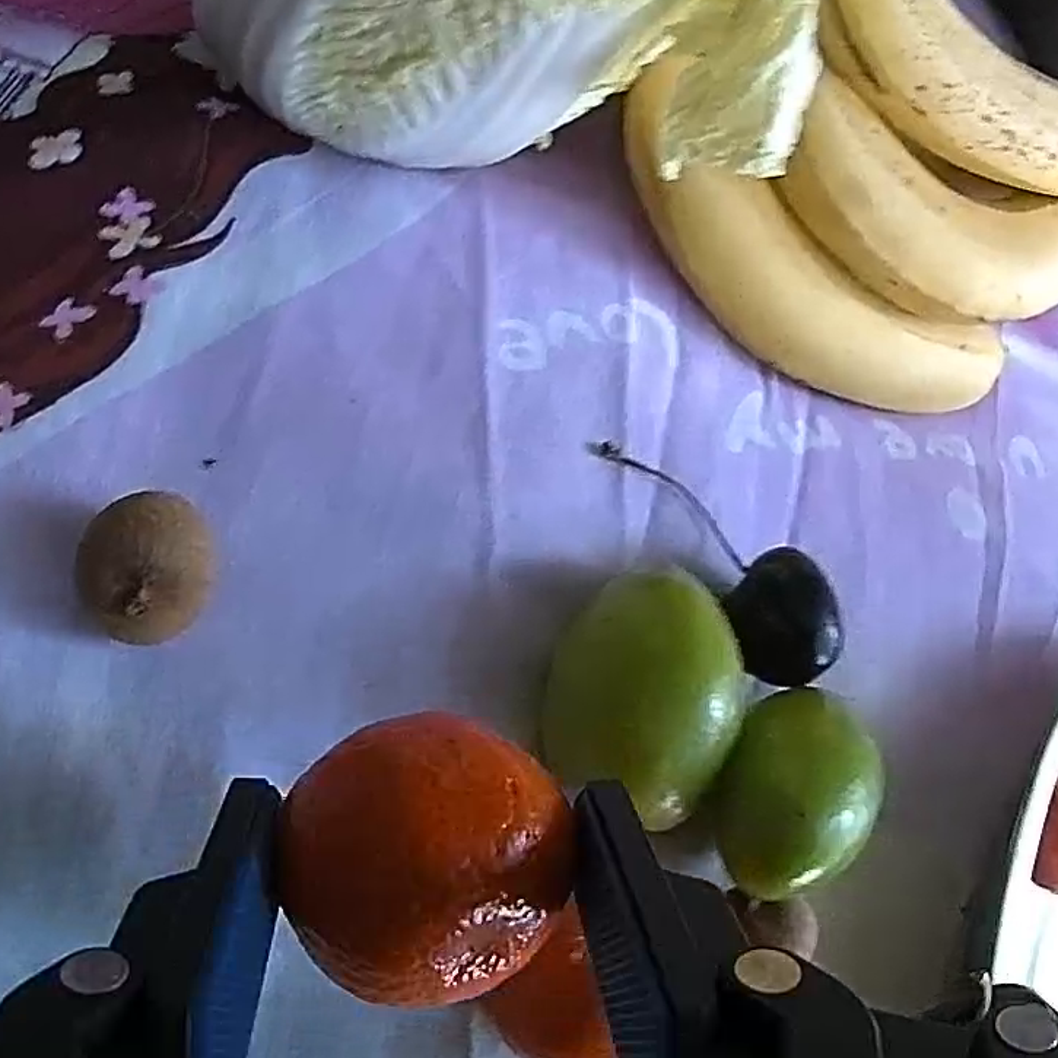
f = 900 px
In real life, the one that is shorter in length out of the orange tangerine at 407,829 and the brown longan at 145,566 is the brown longan.
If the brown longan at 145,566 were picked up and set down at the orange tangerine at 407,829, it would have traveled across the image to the right.
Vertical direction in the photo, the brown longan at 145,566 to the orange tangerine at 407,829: down.
